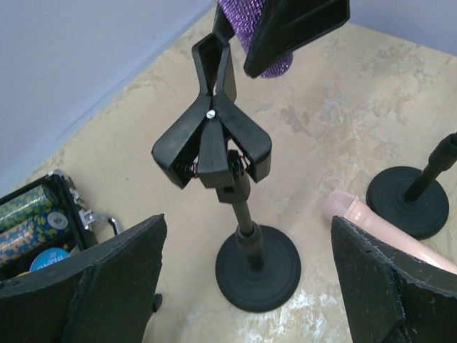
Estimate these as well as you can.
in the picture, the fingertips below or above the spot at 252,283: above
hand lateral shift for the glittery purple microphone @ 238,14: left: 0.9 centimetres
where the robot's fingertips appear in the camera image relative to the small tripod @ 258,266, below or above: above
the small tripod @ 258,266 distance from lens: 37.0 centimetres
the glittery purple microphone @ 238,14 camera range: 20.4 centimetres
